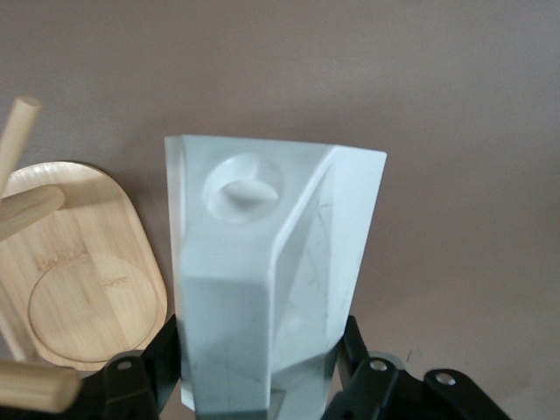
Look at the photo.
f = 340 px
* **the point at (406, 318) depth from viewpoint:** 486 mm.
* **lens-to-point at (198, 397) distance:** 117 mm.
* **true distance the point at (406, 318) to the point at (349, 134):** 277 mm.
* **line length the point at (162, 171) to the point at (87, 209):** 79 mm.
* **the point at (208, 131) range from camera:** 353 mm.
